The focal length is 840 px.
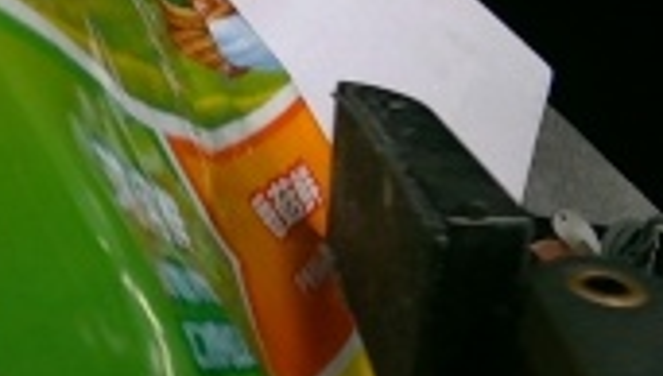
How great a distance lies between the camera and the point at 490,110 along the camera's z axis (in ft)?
1.44

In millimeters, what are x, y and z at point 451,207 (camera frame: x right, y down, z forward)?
(11, 2, 83)

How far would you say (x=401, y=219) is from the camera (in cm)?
8.8

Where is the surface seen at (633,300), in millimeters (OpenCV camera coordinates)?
(26, 10, 81)

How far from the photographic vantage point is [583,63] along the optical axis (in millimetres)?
1192

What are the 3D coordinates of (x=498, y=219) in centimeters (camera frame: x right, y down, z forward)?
(1.4, 0.3, 8.1)

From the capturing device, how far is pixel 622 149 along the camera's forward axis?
1344 mm

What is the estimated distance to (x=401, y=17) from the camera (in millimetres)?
427

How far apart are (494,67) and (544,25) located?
71.5cm

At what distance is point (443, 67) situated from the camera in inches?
16.96

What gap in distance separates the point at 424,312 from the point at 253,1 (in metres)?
0.30

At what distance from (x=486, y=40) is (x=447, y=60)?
0.04m

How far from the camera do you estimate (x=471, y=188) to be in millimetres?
87

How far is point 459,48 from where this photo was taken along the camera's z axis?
0.45 m

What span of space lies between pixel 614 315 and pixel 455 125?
343 millimetres

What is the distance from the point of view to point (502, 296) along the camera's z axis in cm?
8.3
